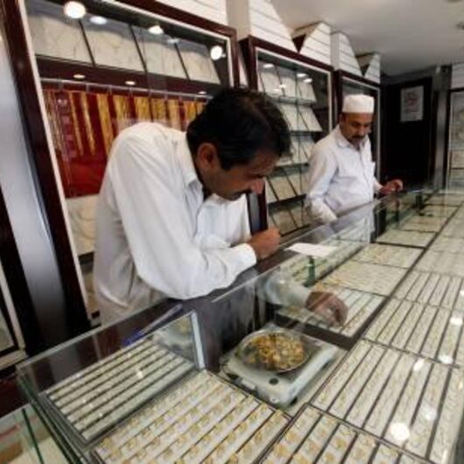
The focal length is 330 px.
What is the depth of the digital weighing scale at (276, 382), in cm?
71.3
